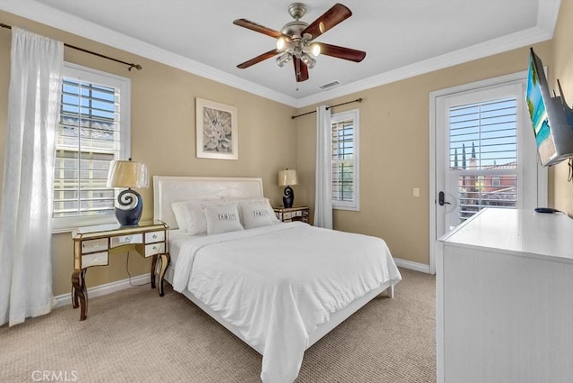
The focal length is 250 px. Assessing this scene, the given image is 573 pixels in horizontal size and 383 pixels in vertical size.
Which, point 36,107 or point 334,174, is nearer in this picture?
point 36,107

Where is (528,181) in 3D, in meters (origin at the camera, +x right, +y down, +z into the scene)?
(2.61, -0.11, 2.73)

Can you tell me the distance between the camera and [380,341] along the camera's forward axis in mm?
1974

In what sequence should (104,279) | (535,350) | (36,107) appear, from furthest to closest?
(104,279) > (36,107) > (535,350)

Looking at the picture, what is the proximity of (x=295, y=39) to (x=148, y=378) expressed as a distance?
2739 millimetres

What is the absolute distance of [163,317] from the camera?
233 centimetres

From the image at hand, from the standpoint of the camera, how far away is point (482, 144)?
3003 millimetres

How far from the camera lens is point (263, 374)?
58.1 inches

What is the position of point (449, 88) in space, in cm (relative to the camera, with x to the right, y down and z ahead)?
(207, -131, 322)

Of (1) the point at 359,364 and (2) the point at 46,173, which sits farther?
(2) the point at 46,173

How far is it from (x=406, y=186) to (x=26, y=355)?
419cm

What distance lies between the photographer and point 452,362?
91cm

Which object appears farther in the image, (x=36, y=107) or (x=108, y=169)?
(x=108, y=169)

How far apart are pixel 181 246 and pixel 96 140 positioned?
1.49 metres

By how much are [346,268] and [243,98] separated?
3.20 metres

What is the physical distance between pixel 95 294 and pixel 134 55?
2.73 m

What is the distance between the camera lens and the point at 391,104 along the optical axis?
3.75 m

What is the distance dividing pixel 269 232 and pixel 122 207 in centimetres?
158

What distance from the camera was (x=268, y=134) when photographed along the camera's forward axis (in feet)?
14.9

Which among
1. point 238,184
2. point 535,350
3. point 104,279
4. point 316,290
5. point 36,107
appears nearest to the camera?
point 535,350

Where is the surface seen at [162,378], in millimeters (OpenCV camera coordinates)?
(-777, 1178, 1598)

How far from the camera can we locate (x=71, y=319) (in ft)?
7.48

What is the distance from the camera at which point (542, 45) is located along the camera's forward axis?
104 inches
